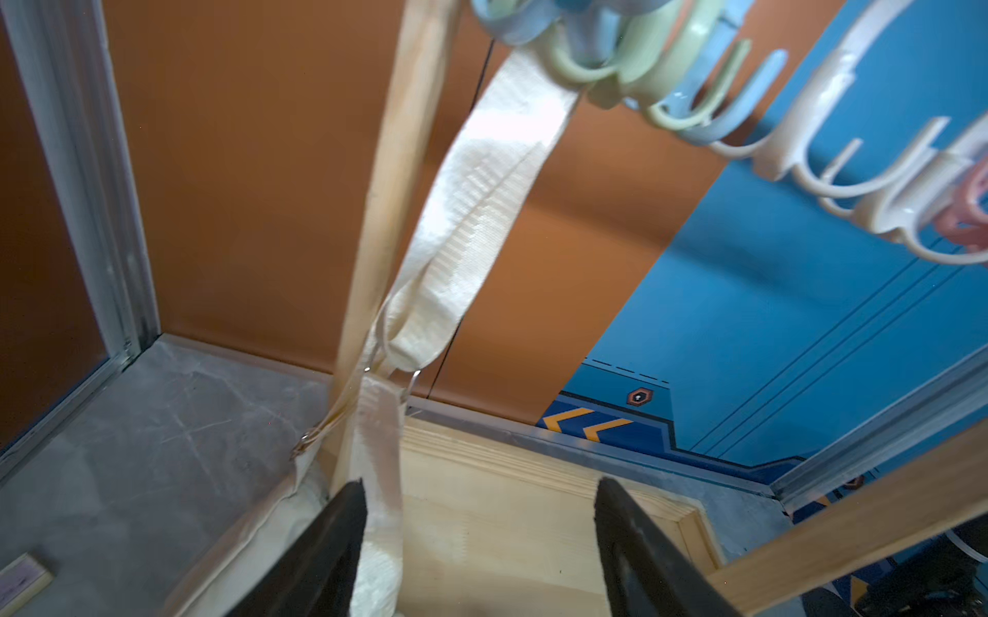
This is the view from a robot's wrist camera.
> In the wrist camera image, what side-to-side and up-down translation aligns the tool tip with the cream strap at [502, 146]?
Move the gripper 8 mm right and 77 mm up.
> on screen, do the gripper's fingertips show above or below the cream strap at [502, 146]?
In the photo, the gripper's fingertips are below the cream strap at [502, 146].
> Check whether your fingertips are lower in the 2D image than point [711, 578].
No.
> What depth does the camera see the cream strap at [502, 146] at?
150 mm or so.
